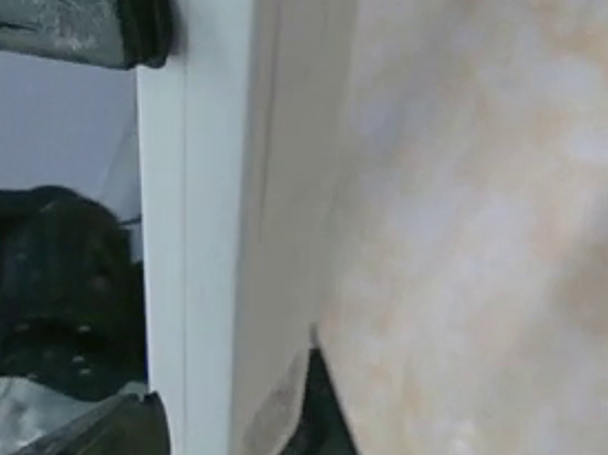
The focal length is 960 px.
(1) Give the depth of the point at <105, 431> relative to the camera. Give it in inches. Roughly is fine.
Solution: approximately 5in
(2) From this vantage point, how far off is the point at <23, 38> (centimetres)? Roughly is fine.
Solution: approximately 14cm
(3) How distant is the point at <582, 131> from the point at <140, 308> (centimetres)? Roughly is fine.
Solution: approximately 24cm
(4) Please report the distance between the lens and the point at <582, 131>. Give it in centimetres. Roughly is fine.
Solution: approximately 33cm
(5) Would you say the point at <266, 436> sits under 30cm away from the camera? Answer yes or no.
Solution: yes
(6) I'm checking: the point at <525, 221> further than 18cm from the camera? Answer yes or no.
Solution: yes
